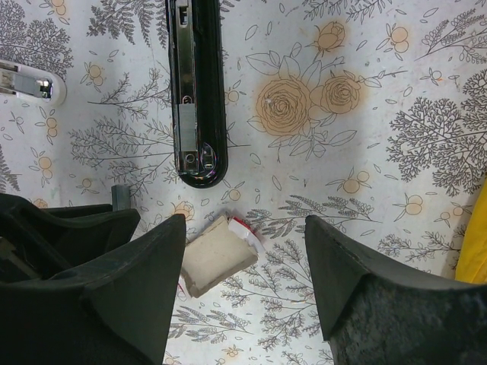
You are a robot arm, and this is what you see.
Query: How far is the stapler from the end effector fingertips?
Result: About 101mm.
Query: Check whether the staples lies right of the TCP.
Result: No.
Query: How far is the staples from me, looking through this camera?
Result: About 252mm.
